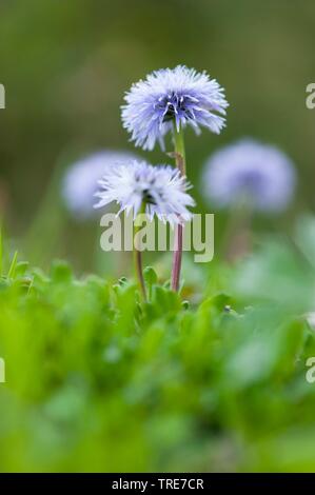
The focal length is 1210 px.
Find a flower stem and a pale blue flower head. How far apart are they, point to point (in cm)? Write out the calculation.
Flower stem: at (179, 226), depth ≈ 17.6 cm
Pale blue flower head: at (173, 104), depth ≈ 17.5 cm
Difference across the image ≈ 1.8 cm
Depth difference = 17.6 - 17.5 = 0.1 cm
Distance = sqrt(difference across the image^2 + depth difference^2) = sqrt(1.8^2 + 0.1^2) = 1.8 cm
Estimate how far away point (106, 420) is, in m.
0.135
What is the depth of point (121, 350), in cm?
15.0
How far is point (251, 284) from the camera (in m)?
0.144
